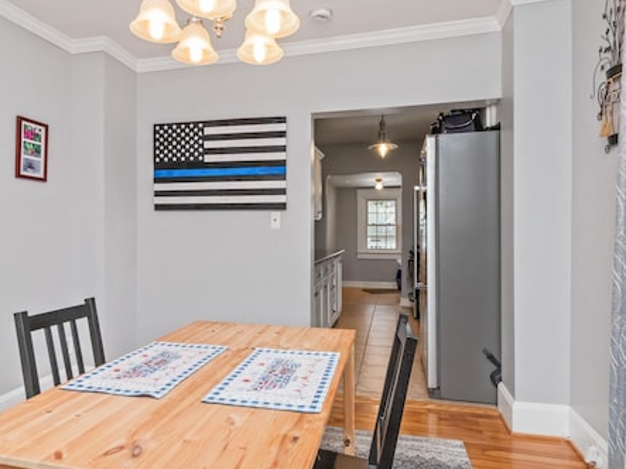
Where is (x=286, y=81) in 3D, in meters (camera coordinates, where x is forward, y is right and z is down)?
(3.38, -0.21, -1.12)

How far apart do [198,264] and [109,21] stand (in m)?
1.78

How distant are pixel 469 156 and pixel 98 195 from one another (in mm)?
2605

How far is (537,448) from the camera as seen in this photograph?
251cm

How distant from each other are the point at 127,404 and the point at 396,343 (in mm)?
819

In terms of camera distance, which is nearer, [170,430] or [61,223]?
[170,430]

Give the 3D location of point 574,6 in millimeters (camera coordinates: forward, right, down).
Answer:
(2661, 1423, -1247)

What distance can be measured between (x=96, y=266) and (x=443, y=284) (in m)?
2.45

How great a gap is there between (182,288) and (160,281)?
0.67 feet

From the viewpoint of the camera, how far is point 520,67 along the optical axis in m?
2.77

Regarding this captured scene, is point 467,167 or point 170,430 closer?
point 170,430

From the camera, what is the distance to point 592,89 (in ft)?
7.88

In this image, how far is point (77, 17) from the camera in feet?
9.37

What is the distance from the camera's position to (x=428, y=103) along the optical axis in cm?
320

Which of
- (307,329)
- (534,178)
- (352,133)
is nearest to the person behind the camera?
(307,329)

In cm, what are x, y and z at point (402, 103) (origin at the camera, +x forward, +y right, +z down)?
(322, 60, -90)

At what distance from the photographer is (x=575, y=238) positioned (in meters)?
2.61

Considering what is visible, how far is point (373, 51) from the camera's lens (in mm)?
3257

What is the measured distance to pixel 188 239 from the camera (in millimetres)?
3503

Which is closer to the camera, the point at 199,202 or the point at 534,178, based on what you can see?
the point at 534,178

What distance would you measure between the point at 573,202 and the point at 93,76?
323 cm

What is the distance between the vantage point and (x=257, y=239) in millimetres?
3399

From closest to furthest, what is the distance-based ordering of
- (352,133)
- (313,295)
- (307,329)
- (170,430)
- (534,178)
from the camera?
(170,430) < (307,329) < (534,178) < (313,295) < (352,133)
